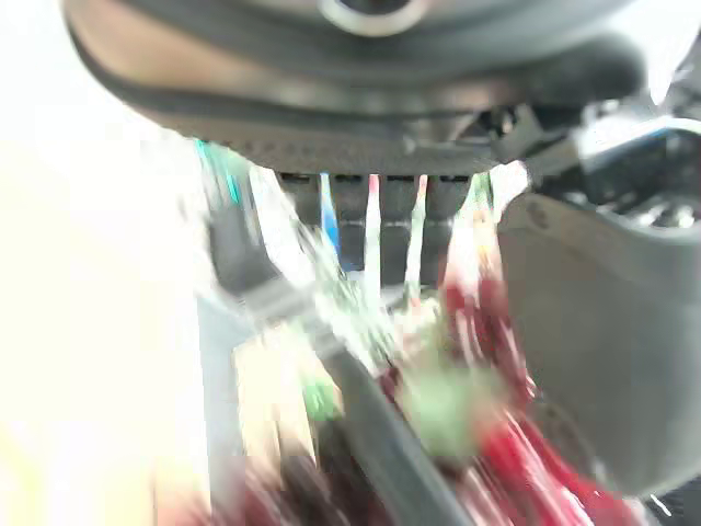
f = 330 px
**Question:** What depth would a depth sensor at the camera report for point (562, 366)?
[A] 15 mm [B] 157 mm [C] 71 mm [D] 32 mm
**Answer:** C

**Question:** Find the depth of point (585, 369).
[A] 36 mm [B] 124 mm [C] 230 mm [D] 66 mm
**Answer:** D

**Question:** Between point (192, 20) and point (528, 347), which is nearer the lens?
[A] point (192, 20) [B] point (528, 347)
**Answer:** A

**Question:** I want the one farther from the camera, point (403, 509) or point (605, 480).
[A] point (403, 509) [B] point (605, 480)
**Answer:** A

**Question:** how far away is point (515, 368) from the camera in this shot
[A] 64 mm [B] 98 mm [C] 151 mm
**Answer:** C

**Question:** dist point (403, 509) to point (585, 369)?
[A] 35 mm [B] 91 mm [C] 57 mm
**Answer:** B

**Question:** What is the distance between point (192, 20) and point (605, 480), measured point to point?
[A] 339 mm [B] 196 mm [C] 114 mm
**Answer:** C

